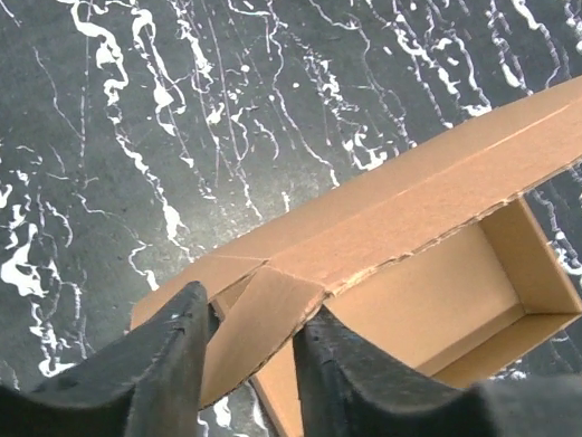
In terms of depth, which comes first from the camera: point (177, 371) or point (36, 190)? Tell me briefly.

Point (177, 371) is nearer.

Farther one, point (489, 414) or point (229, 58)? Tell me briefly.

Farther: point (229, 58)

So how far away from us is point (304, 37) in this picture? Tell me briefly.

Somewhere near 46.1 cm.

